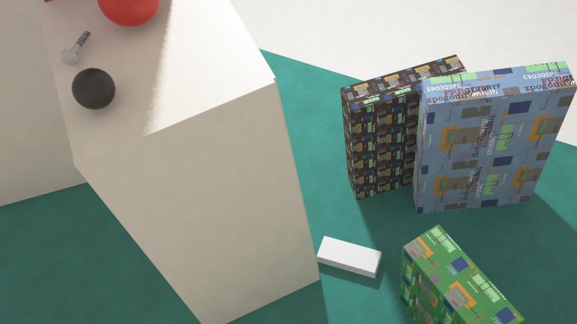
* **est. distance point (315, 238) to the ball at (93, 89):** 584 millimetres
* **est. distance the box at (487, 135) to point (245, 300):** 472 millimetres
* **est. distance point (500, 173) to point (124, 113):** 643 millimetres
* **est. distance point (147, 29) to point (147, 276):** 547 millimetres
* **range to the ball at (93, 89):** 548 millimetres
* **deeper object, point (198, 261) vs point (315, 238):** point (315, 238)
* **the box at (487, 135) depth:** 841 millimetres
